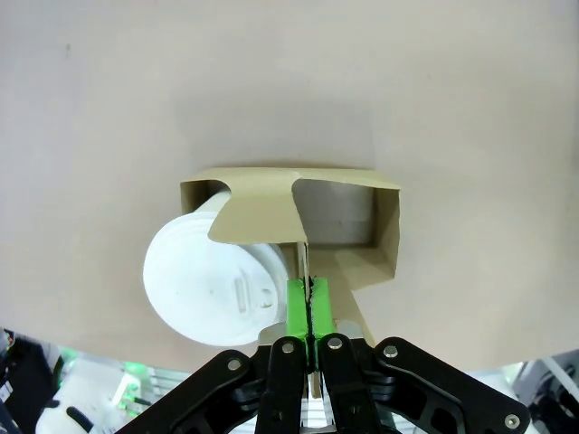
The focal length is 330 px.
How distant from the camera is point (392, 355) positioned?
0.103 metres

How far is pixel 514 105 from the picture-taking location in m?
0.306

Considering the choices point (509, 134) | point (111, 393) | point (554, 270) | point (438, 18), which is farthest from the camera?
point (111, 393)

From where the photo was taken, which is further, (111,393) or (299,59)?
(111,393)

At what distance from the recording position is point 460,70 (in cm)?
29.9

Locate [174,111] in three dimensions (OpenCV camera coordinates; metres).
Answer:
(-0.121, -0.116, 0.318)

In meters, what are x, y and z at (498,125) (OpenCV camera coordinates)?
(0.241, -0.112, 0.314)

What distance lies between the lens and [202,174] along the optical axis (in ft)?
1.062

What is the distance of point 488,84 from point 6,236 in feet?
2.221

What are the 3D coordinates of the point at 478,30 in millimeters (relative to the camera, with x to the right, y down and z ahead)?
(214, -218, 284)

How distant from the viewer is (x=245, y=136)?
32.5cm

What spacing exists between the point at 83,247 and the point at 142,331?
136 mm

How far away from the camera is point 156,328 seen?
1.291ft

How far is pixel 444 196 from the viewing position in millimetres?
339

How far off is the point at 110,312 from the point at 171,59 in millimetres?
329

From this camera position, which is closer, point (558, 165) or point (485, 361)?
point (558, 165)

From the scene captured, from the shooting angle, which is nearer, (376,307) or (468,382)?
(468,382)

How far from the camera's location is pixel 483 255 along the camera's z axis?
35.9 cm

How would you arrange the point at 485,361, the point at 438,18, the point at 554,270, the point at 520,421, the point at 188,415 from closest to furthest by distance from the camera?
the point at 520,421 → the point at 188,415 → the point at 438,18 → the point at 554,270 → the point at 485,361

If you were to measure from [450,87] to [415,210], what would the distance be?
0.143 metres

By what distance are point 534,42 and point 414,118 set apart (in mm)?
211

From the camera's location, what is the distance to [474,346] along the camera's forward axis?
0.400 metres

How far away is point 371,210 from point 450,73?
17.7cm
